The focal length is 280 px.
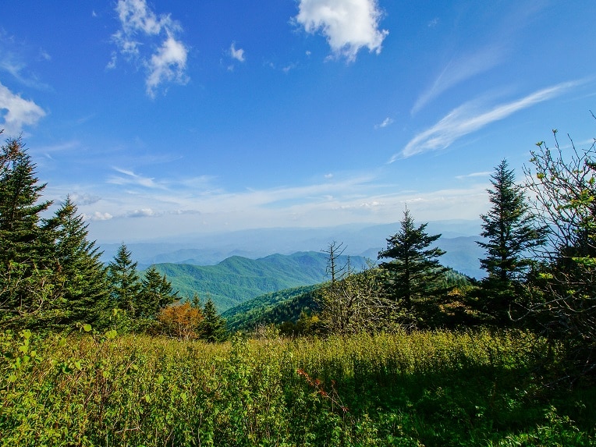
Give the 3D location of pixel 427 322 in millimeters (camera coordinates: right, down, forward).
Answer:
(11201, 8727, 24938)

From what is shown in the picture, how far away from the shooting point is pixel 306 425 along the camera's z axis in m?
4.68

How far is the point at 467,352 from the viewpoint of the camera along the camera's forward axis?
7925 mm

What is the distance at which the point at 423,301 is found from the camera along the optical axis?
25.3 m

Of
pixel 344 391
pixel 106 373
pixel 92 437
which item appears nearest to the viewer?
pixel 106 373

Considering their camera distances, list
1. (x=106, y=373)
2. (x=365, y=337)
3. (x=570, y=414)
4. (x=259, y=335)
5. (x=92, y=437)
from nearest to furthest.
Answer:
(x=106, y=373) → (x=92, y=437) → (x=570, y=414) → (x=365, y=337) → (x=259, y=335)

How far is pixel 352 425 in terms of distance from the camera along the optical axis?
184 inches

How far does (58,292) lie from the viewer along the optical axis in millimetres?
7413

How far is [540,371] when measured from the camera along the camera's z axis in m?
6.15

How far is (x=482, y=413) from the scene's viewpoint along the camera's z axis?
474 centimetres

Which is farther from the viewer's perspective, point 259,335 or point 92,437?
point 259,335

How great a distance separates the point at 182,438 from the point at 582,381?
7.56 m

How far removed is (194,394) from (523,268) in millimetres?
7906

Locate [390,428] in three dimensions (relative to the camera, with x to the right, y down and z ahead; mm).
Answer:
(1521, 3441, 4714)

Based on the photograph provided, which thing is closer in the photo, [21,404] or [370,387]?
[21,404]

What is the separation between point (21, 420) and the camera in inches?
122

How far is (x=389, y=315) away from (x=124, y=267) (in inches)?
1192

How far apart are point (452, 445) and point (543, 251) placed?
4.30 m

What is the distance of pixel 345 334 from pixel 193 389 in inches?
425

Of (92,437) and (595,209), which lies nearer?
(92,437)

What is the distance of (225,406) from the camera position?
4608mm

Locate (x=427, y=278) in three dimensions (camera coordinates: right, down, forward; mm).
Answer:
(11504, 4946, 25615)

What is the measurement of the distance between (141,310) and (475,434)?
1490 inches
